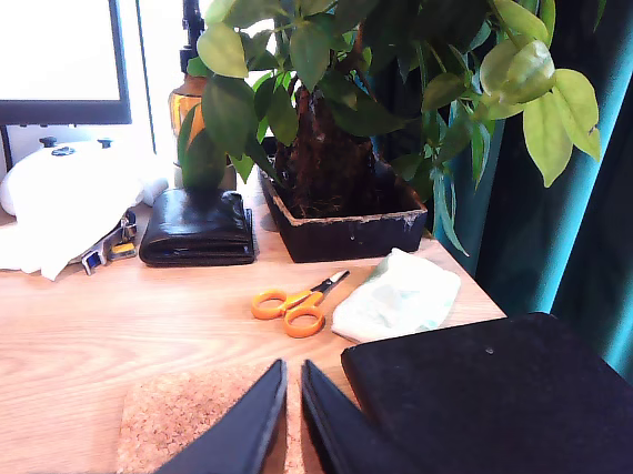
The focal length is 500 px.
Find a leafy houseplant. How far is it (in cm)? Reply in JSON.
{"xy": [491, 82], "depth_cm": 34.1}
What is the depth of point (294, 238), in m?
0.42
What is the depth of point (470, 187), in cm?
51.0
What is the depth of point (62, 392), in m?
0.30
